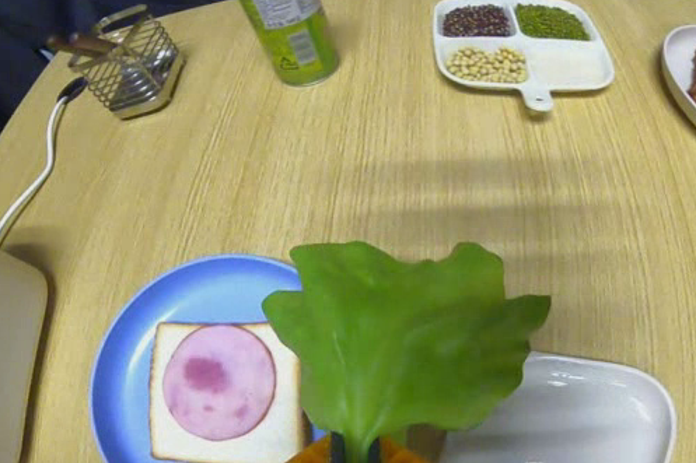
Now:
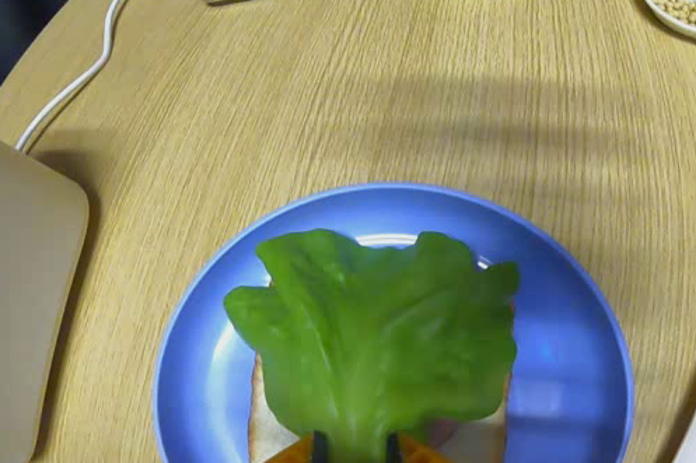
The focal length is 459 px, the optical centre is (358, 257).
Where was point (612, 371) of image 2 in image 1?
hidden
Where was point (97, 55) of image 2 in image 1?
[43, 164]
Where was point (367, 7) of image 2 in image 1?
[227, 116]
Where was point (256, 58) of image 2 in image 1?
[152, 166]
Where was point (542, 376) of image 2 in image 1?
hidden
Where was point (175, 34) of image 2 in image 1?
[99, 145]
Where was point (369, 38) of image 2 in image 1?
[226, 143]
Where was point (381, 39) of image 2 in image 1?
[234, 143]
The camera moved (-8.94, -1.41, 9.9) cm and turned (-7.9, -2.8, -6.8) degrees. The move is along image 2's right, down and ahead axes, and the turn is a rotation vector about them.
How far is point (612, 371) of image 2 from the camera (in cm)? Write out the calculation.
In image 1: hidden, so can't triangulate
Estimated depth: about 15.6 cm
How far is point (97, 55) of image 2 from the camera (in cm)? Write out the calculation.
In image 1: (43, 164)
Lens distortion: too large to triangulate
Estimated depth: about 34.9 cm
